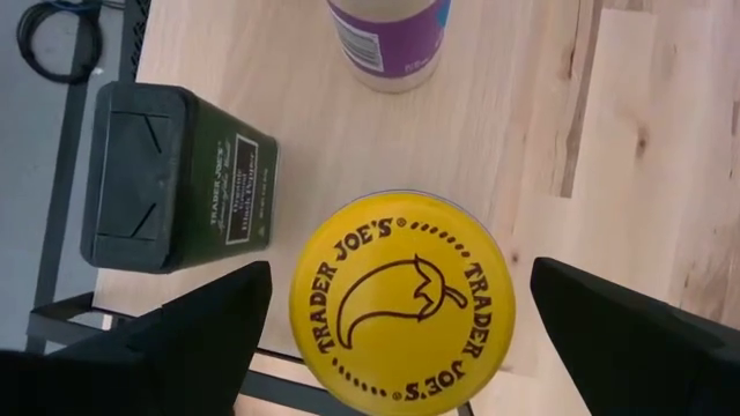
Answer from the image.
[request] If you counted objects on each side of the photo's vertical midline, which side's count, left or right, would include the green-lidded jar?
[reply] Left.
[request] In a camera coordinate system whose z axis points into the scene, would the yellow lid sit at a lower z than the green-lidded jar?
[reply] Yes.
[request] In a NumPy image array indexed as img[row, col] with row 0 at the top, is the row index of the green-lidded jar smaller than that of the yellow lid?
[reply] Yes.
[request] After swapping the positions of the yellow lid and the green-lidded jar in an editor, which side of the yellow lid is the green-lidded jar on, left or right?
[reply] Right.
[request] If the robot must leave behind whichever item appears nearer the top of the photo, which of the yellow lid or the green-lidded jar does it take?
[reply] The yellow lid.
